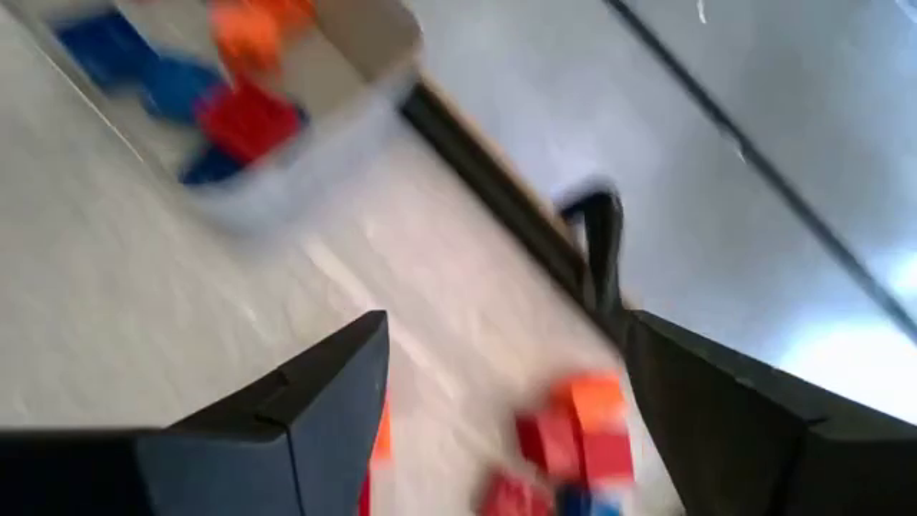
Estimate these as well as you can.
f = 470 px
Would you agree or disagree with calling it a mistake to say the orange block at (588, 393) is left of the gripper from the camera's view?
agree

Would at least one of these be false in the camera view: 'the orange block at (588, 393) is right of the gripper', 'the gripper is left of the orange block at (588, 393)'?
no

